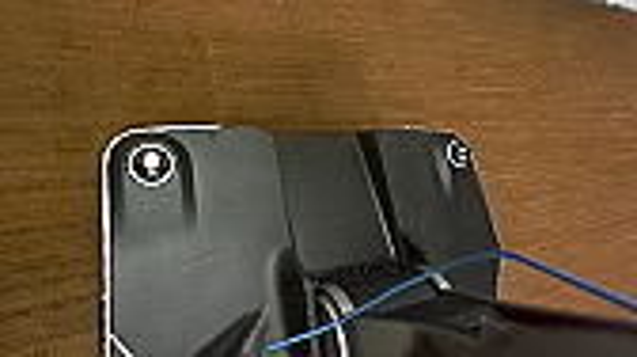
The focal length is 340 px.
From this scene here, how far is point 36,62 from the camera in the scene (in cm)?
60.3

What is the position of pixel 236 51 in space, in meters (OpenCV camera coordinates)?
(-0.190, -0.297, 0.806)

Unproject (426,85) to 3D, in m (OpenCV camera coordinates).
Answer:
(0.286, -0.245, 0.908)

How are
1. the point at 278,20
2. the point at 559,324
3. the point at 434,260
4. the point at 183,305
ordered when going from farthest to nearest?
the point at 278,20 → the point at 434,260 → the point at 183,305 → the point at 559,324

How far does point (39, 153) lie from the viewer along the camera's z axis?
1.622 ft

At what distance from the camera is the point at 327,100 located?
740 mm

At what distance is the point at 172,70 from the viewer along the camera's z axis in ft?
2.291

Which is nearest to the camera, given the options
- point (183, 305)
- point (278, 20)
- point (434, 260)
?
point (183, 305)

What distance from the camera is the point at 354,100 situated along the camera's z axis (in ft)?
2.505

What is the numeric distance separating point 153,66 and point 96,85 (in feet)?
0.385

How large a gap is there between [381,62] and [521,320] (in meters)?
0.708

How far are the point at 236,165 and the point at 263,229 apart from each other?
101 mm

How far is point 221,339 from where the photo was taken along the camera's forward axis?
4.05 inches

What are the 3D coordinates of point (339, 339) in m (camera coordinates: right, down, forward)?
(0.024, 0.185, 0.393)

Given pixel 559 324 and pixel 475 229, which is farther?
pixel 475 229

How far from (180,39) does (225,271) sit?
1.843 ft

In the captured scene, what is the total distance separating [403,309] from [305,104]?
0.467 m

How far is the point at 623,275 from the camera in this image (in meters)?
1.065

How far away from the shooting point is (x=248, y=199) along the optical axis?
48.5 centimetres

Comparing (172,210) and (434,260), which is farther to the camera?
(434,260)

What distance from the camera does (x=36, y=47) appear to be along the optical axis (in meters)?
0.626

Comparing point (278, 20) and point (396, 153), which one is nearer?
point (396, 153)
